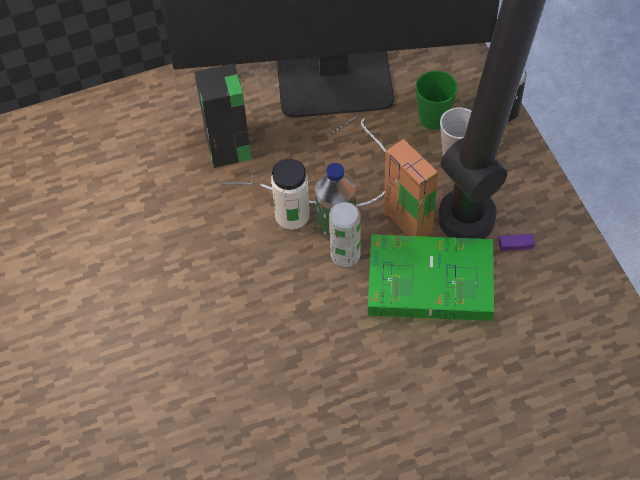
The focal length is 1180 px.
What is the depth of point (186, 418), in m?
1.95
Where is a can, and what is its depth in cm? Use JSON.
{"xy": [344, 234], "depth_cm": 200.3}
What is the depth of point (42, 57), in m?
2.52
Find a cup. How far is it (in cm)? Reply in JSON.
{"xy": [435, 97], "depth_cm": 226.3}
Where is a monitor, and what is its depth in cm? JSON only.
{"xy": [322, 42], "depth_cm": 222.7}
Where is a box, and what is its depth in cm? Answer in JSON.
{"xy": [223, 114], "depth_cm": 210.0}
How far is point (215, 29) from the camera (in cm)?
217.2
